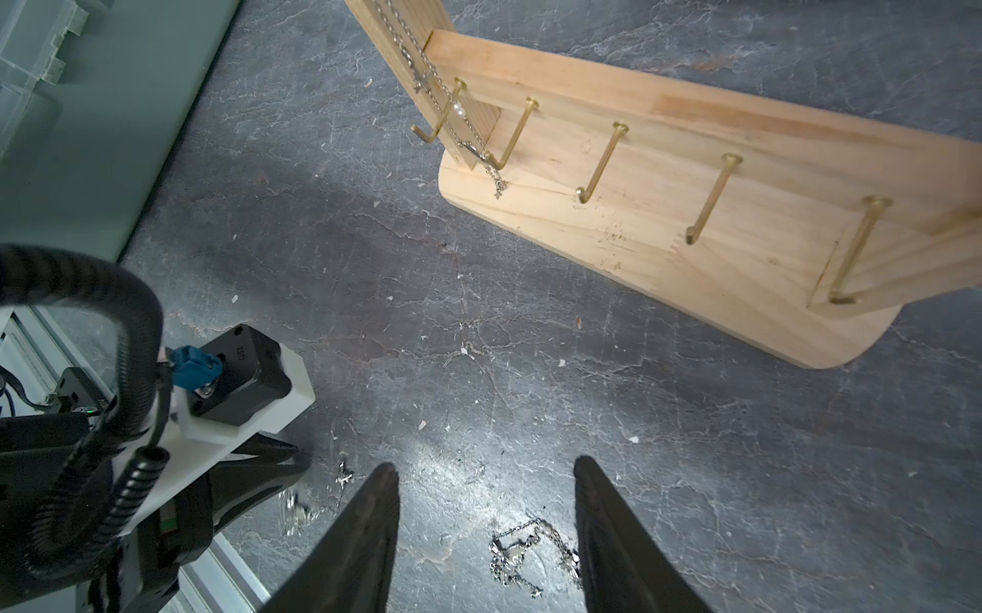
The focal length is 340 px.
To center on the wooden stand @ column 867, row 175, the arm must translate right.
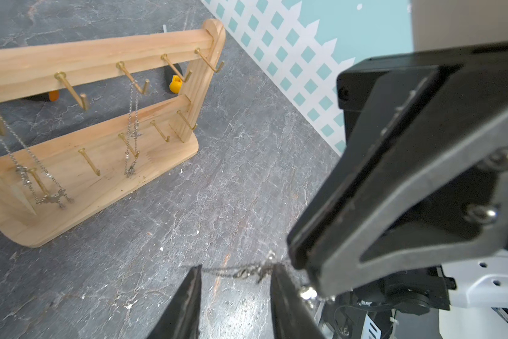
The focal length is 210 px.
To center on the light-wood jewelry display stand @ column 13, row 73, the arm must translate left.
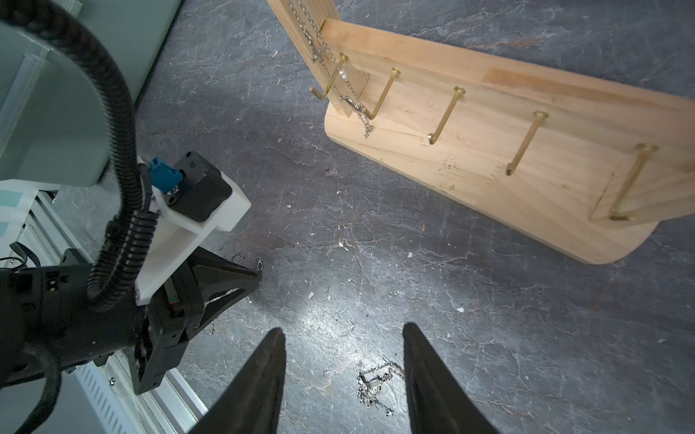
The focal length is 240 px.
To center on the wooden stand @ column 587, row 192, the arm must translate right.
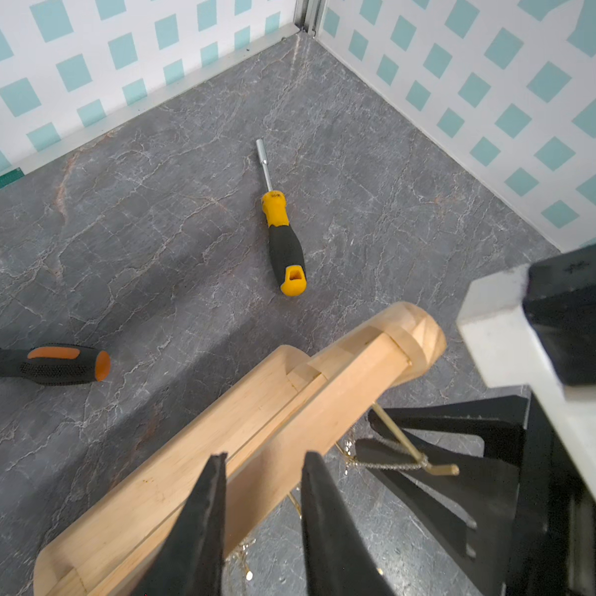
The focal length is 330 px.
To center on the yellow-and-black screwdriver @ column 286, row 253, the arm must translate right.
